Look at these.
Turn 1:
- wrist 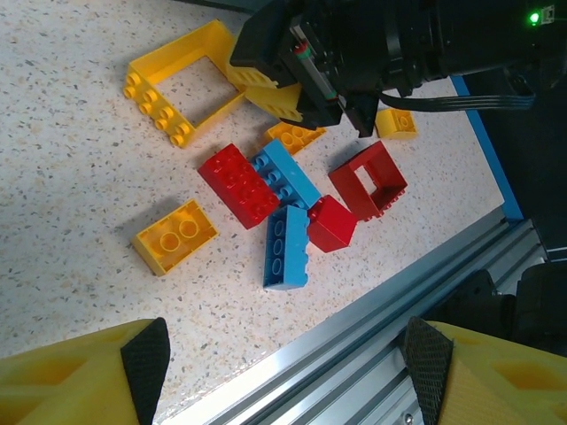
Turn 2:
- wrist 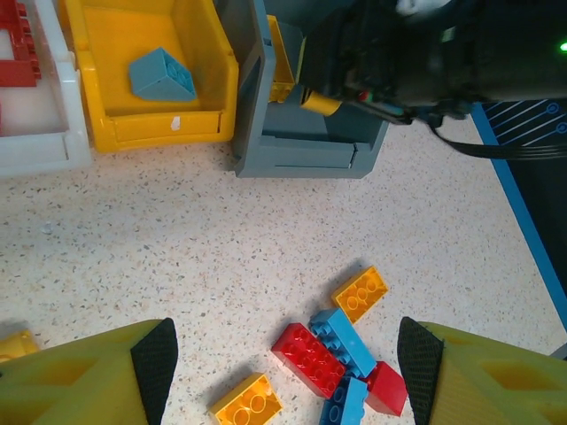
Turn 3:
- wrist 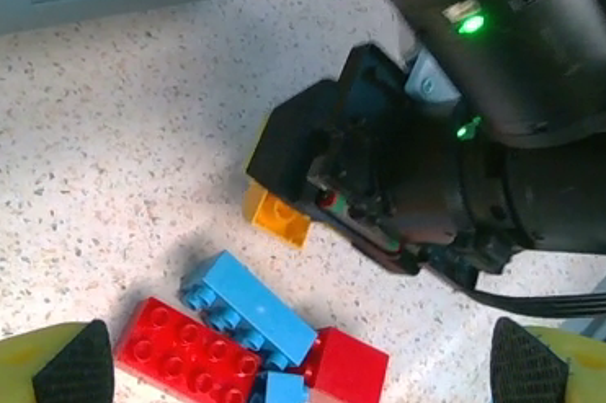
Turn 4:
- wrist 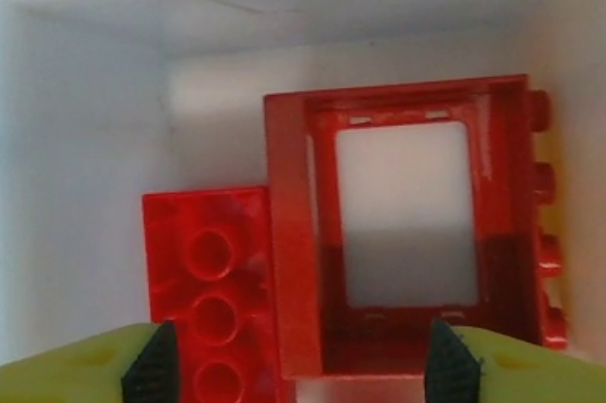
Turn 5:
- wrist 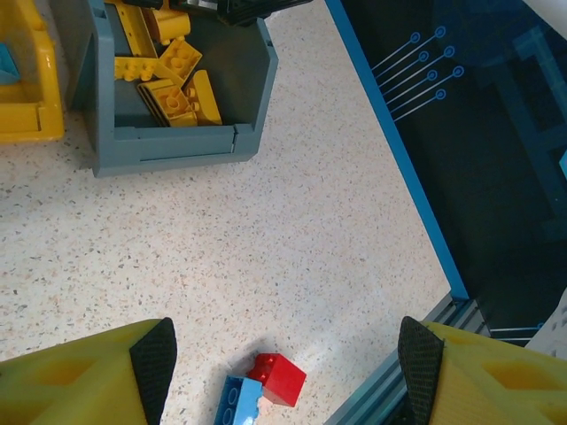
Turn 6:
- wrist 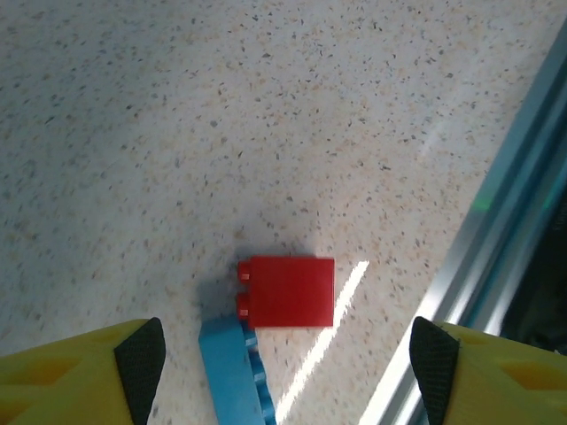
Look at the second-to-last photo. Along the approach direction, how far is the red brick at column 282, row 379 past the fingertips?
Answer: 141 mm
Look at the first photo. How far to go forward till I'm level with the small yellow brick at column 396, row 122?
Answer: 348 mm
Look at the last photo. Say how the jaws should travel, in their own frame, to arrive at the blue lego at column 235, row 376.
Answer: Left by 22 mm, down by 56 mm, forward by 30 mm
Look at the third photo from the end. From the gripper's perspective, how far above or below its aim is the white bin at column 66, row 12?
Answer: Up by 38 mm
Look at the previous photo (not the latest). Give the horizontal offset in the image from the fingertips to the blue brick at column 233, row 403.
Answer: Left by 46 mm
